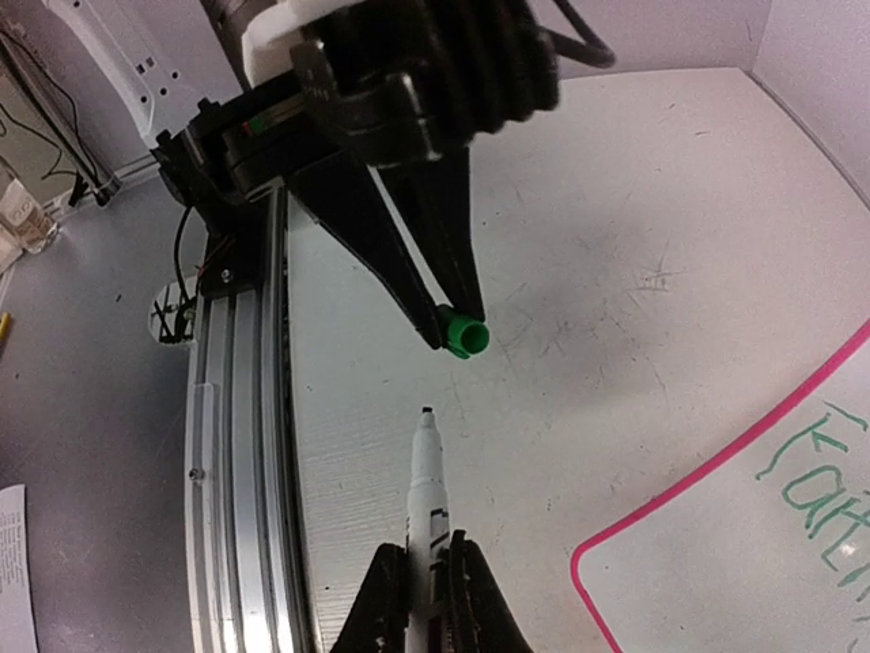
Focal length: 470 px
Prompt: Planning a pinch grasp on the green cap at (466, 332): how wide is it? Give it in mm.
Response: 16 mm, roughly.

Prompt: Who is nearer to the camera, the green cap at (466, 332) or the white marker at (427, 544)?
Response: The white marker is in front.

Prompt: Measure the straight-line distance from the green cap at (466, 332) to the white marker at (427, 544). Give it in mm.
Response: 77 mm or so.

